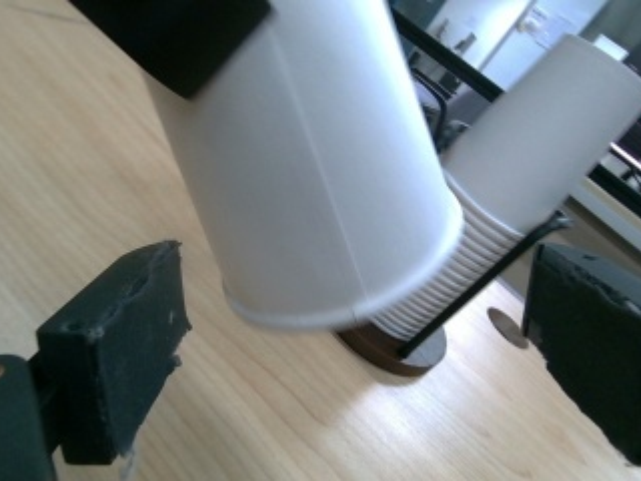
Compared with the spot at pixel (597, 341), the spot at pixel (223, 221) is farther from the lens by 0.029 m.
Compared with the spot at pixel (575, 421), the spot at pixel (627, 145) is farther from the lens by 1.192 m.
The estimated depth of the spot at pixel (291, 409) from the camera is 0.207 m.
